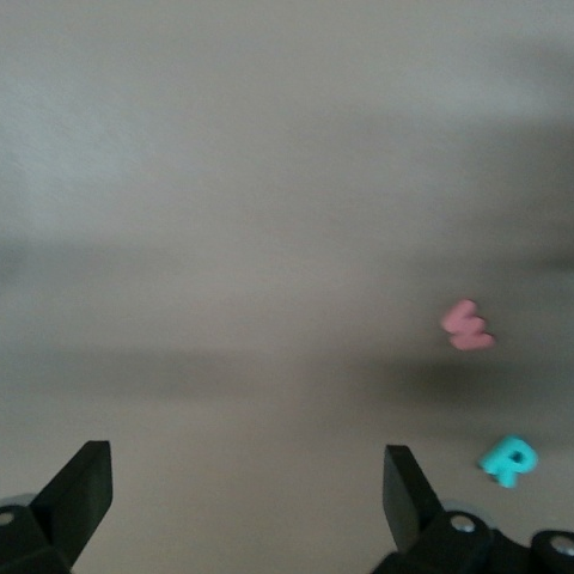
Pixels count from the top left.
Question: Does the hand show up to the right of the pink letter at (x=468, y=327) in the frame?
Answer: No.

Question: How should the gripper move laterally to back off from the teal letter at (x=510, y=458): to the right or to the left?
Answer: left

Question: In the image, should the pink letter at (x=468, y=327) move up or down to reach the teal letter at (x=510, y=458)?
Answer: down

